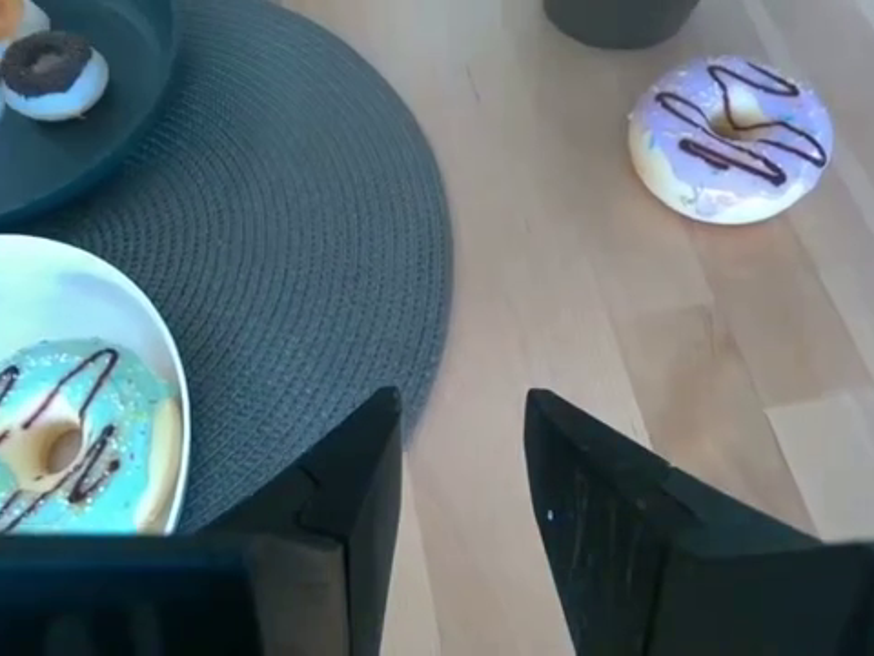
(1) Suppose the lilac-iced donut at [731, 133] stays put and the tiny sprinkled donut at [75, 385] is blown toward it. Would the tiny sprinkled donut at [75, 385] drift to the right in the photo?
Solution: Yes
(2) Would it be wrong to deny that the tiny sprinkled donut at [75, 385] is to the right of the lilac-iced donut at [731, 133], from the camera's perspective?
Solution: No
